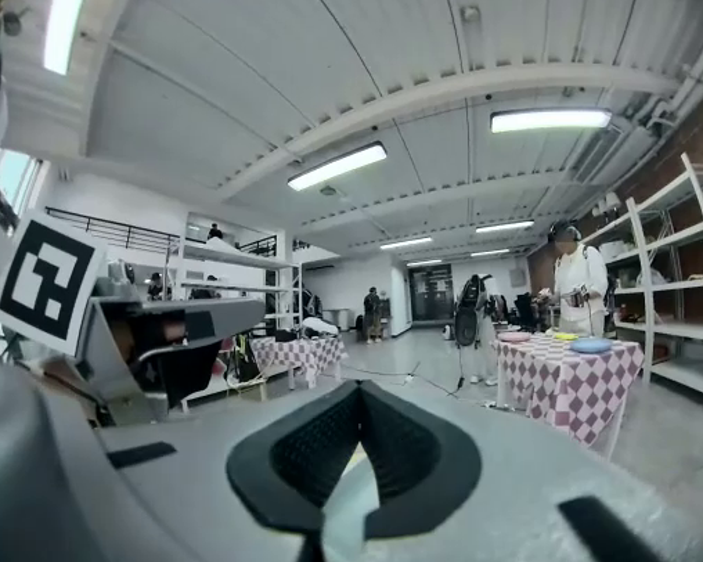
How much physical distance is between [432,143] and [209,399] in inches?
164.89

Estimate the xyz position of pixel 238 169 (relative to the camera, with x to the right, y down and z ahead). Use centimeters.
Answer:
(-153.6, -150.7, 244.8)

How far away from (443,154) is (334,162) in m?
1.47

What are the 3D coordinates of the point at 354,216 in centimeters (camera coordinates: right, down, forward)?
(6.5, -128.0, 403.4)

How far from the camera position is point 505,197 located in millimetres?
3220

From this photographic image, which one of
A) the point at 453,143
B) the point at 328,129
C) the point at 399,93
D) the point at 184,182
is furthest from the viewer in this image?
the point at 184,182

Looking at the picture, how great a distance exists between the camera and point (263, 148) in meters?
2.14

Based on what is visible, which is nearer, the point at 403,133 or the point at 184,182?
the point at 403,133

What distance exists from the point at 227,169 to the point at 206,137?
25.02 inches

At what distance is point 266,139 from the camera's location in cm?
198.2

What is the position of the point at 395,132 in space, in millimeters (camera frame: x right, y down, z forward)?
(472, -1647, 1990)

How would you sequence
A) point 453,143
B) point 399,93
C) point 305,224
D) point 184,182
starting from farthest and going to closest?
1. point 305,224
2. point 184,182
3. point 453,143
4. point 399,93

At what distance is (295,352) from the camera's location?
77.81 inches

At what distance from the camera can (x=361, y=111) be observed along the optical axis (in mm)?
1630

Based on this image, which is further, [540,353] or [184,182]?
[184,182]

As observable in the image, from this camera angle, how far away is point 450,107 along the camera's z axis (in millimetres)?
1580

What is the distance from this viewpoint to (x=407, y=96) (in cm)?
142.0

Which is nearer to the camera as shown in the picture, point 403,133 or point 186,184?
point 403,133

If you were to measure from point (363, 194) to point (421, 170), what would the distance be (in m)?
1.05

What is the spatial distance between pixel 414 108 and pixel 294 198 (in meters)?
2.44

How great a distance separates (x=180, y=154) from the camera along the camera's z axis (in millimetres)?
1910

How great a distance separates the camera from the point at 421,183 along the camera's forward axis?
303.2 cm

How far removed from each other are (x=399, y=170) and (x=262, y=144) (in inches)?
72.36
